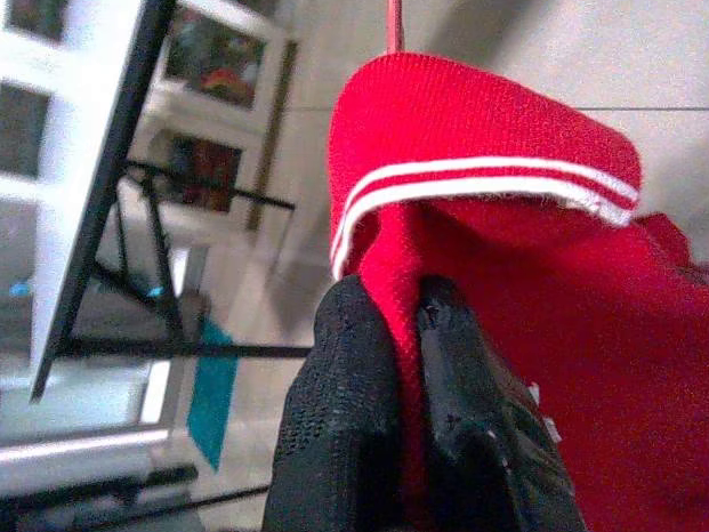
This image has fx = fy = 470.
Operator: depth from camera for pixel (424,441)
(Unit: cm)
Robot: Its depth is about 6.1 cm.
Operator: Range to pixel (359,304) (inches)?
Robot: Approximately 2.8 in.
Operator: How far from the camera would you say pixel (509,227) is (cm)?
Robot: Depth: 9.1 cm.
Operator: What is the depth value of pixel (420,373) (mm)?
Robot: 66 mm, roughly.
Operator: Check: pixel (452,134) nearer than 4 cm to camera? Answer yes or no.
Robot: No.
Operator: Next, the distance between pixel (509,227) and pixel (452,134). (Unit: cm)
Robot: Best guess: 2.5 cm.
